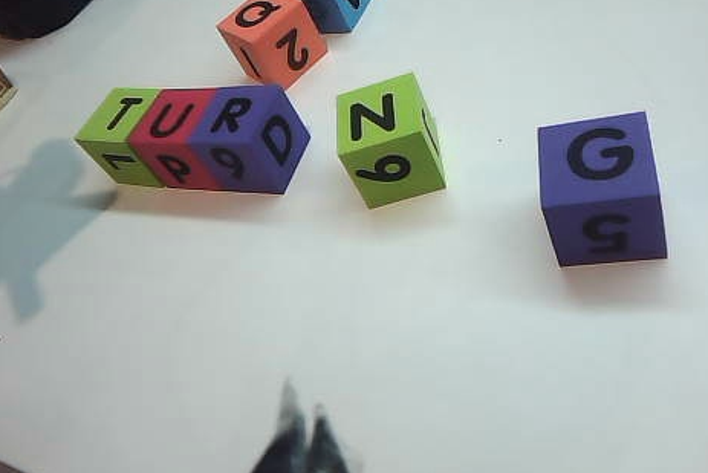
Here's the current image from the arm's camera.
**If the orange block at <272, 37> slid a bit leftward in the camera's view, would the room between it and the gripper become smaller or larger?**
larger

**If a vertical line swept across the image from left to right, which would it hit last: the orange block at <272, 37> or the purple end block at <598, 179>?**
the purple end block

**To touch the purple end block at <598, 179>, would the camera have to travel farther than the orange block at <272, 37> is from it?**
no

